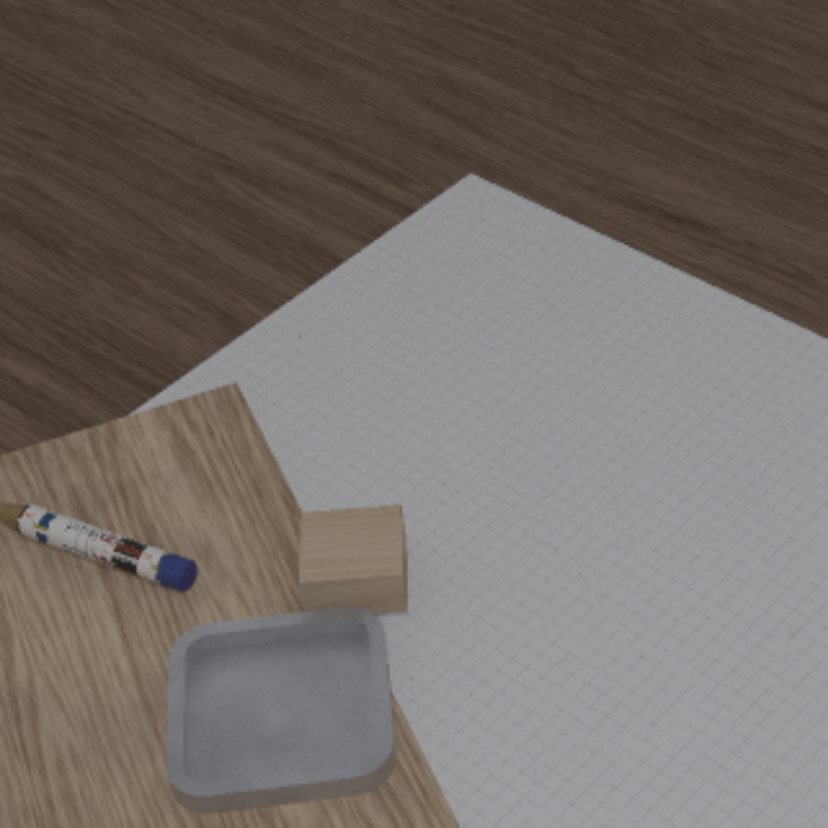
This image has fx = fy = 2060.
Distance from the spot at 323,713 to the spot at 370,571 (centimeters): 7.5
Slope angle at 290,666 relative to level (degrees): 0
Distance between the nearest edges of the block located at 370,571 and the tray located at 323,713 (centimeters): 0.6
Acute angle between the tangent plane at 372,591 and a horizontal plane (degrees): 90
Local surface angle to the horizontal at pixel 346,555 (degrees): 0
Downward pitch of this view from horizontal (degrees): 42
